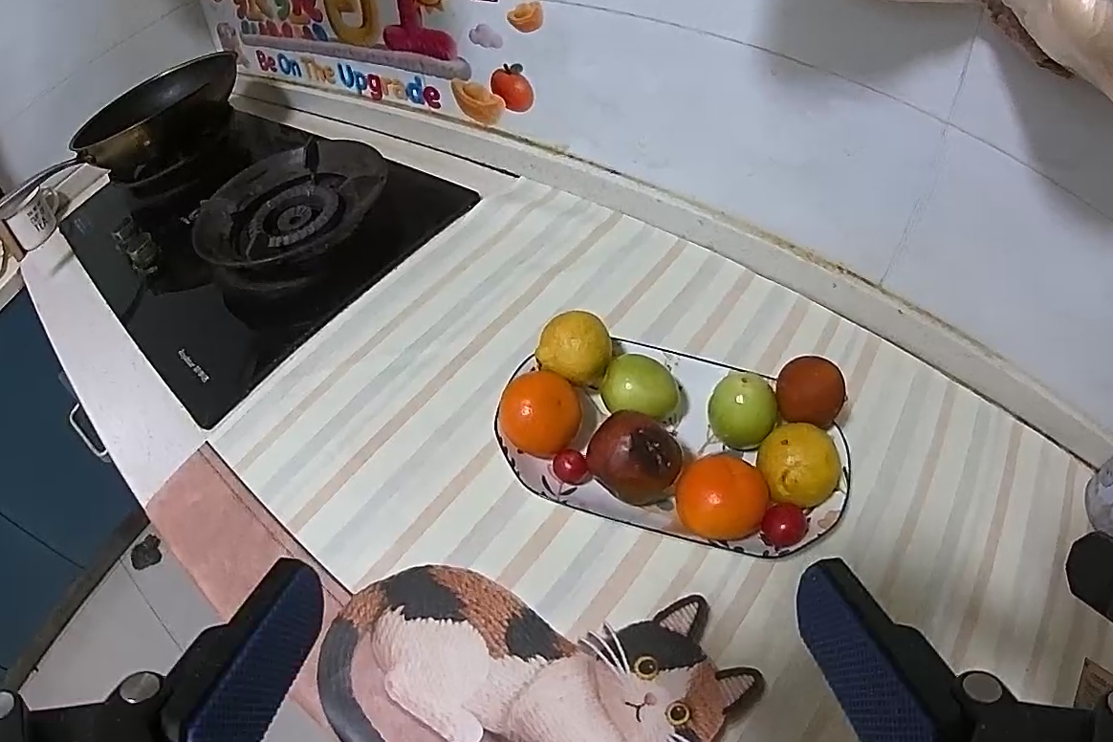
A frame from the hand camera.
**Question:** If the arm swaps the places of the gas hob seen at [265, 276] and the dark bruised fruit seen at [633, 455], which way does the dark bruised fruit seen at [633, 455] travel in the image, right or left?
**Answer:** Left

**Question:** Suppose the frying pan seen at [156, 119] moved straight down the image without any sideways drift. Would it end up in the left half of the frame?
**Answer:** Yes

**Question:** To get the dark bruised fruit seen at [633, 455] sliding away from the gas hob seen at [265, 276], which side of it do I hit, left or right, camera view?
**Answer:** Left

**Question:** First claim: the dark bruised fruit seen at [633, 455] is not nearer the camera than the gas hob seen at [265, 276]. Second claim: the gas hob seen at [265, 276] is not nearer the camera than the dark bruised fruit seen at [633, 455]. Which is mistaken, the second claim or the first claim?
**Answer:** The first claim

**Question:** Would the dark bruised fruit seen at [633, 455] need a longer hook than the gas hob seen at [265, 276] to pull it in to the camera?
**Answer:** No

